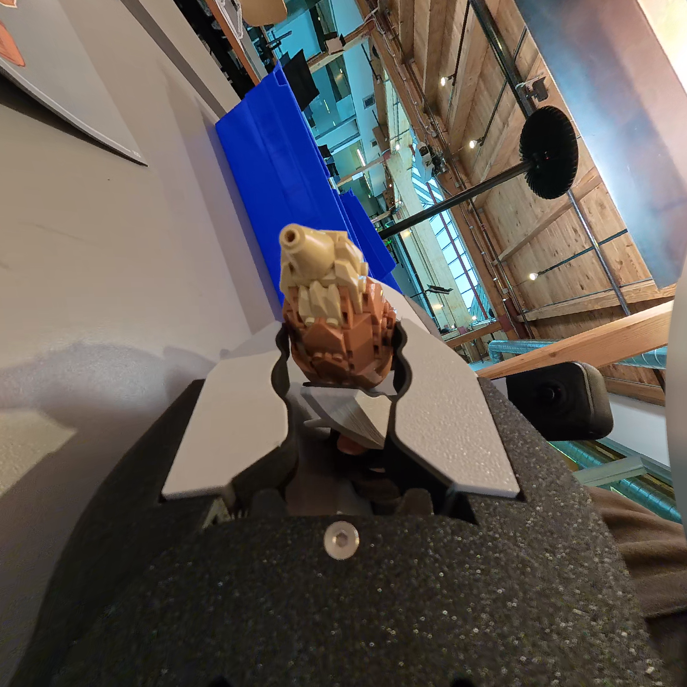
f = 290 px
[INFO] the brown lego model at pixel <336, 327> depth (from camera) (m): 0.11
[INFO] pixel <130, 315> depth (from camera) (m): 0.14
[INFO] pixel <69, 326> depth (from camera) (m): 0.11
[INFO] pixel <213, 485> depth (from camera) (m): 0.06
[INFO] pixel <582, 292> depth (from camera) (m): 3.91
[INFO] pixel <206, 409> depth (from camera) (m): 0.08
